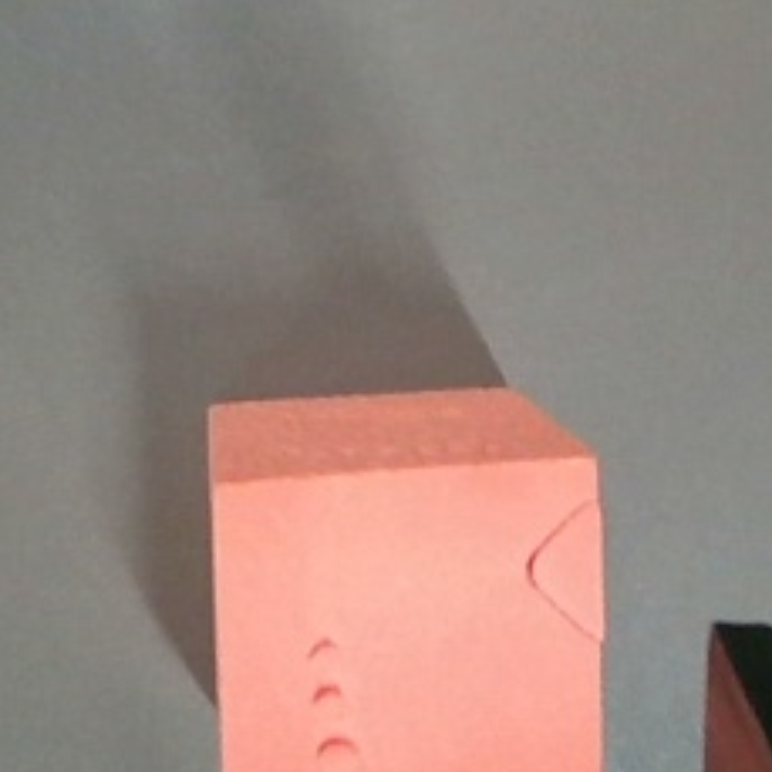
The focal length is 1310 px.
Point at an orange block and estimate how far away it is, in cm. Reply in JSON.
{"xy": [406, 537], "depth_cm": 20.0}
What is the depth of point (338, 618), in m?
0.199
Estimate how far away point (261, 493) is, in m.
0.196
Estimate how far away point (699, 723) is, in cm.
27.1
